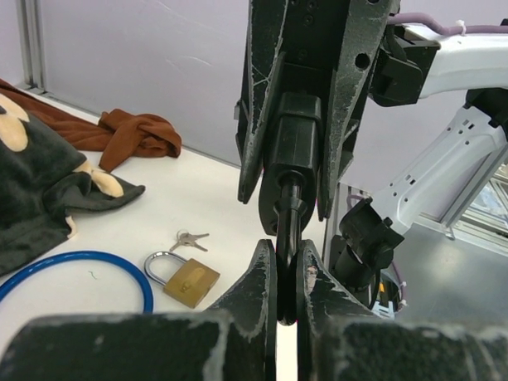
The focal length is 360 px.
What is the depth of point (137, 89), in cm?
79.5
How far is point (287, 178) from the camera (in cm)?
15.0
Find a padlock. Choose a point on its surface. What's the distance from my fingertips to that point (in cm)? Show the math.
Where the fingertips would meet: pixel (289, 245), depth: about 14.9 cm
Padlock: pixel (189, 284), depth: about 48.8 cm
Ahead = object depth - fingertip depth = 48.8 - 14.9 = 33.9 cm
Right of the fingertips: about -14.1 cm
Down from the fingertips: about 9.5 cm
Straight-line distance = sqrt(ahead^2 + right^2 + down^2) = sqrt(33.9^2 + (-14.1)^2 + 9.5^2) = 37.9 cm
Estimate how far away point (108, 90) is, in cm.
80.7
